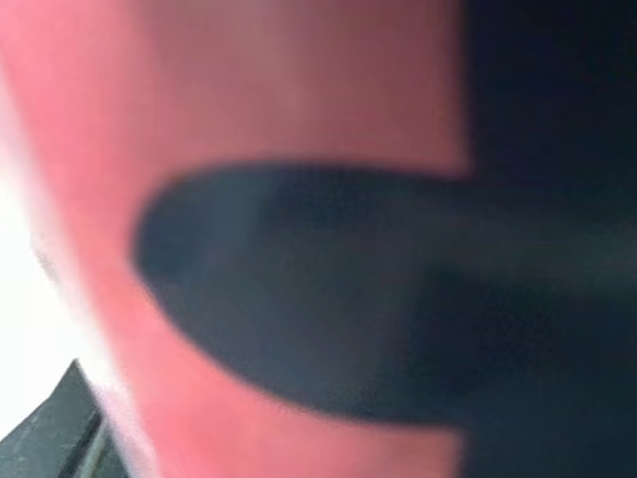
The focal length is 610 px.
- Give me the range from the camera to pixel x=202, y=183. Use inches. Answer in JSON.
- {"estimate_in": 2.3}
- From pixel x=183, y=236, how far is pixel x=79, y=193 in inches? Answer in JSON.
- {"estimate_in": 0.5}
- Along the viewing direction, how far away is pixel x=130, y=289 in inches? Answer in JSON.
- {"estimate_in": 2.8}
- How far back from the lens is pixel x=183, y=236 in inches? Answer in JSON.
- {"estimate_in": 2.6}
